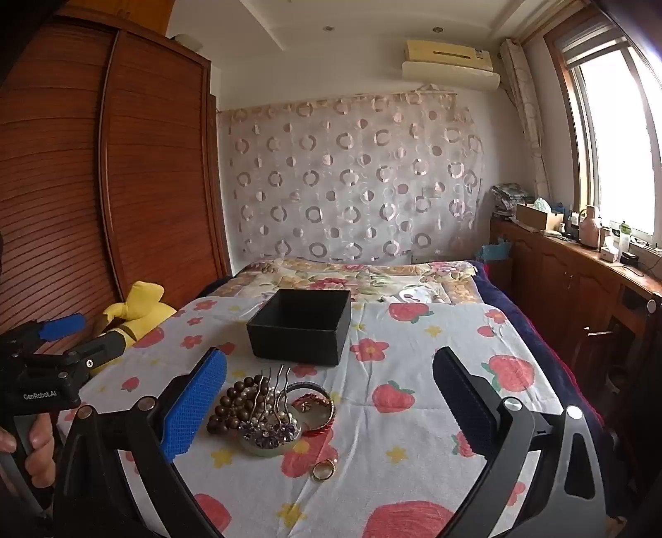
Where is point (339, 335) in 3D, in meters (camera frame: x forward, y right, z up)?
(0.333, 0.013, -0.074)

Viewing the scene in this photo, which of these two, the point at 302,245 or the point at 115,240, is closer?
the point at 115,240

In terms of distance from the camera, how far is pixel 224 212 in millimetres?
2294

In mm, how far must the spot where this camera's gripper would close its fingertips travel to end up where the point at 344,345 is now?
251

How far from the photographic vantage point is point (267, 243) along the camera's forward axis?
2.344 meters

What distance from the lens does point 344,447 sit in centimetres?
20.8

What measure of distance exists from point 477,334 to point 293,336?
0.287 m

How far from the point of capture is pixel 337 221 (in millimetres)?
2179

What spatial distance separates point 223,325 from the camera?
443 millimetres

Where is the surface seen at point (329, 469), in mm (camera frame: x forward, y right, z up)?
(184, 0, -172)

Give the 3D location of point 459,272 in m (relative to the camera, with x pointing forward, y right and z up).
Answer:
(1.244, 0.695, 0.036)

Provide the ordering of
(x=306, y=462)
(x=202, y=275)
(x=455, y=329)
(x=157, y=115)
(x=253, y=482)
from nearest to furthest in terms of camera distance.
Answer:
(x=253, y=482) < (x=306, y=462) < (x=455, y=329) < (x=157, y=115) < (x=202, y=275)

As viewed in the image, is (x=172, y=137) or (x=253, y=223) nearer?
(x=172, y=137)

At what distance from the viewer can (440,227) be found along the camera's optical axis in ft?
6.631

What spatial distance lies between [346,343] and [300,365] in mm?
81

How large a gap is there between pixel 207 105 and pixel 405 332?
5.091 ft

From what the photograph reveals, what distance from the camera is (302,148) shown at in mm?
1995

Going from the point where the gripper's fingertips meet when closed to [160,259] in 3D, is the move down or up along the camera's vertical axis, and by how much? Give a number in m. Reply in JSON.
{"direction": "up", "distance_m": 0.123}

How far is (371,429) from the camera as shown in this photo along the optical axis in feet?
0.740

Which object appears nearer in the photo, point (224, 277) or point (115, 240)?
point (115, 240)

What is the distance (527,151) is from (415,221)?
50.28 inches

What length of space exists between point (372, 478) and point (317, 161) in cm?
219.5

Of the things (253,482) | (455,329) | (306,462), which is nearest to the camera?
(253,482)

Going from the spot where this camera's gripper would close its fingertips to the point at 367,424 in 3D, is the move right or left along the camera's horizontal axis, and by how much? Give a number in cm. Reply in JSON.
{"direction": "right", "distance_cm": 3.8}

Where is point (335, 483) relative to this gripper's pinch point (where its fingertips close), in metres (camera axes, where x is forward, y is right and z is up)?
(0.040, 0.004, -0.141)

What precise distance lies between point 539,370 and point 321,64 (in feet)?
8.317

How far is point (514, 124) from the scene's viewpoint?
155.0 cm
